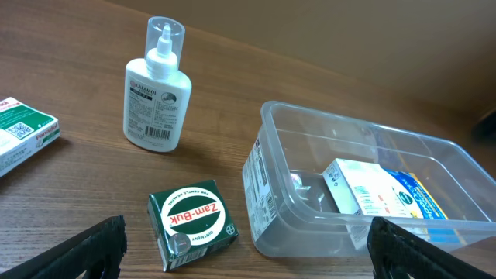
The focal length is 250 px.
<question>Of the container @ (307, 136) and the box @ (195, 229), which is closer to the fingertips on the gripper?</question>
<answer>box</answer>
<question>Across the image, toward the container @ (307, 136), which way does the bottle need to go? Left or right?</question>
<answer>right</answer>
